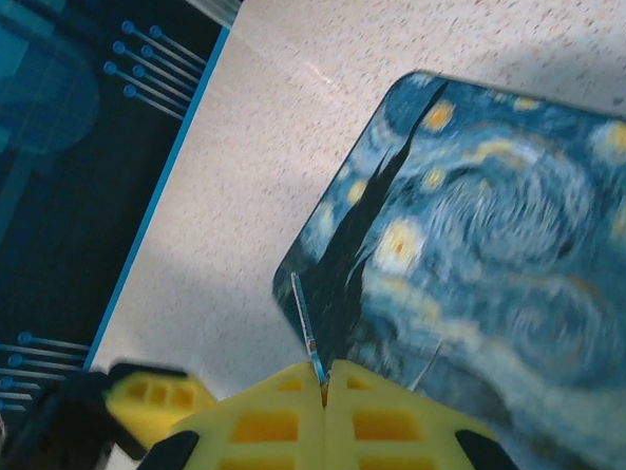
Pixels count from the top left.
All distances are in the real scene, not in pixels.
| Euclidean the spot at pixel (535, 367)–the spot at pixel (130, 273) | 25.2 inches |
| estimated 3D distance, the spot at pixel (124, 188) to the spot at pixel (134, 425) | 22.8 inches |
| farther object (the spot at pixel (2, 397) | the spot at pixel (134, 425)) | the spot at pixel (2, 397) |
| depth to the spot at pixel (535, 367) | 4.3 inches |
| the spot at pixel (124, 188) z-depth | 27.7 inches |
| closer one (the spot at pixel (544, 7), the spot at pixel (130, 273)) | the spot at pixel (544, 7) |
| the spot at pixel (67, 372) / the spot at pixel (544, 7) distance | 31.5 inches |
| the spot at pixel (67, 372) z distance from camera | 27.3 inches |
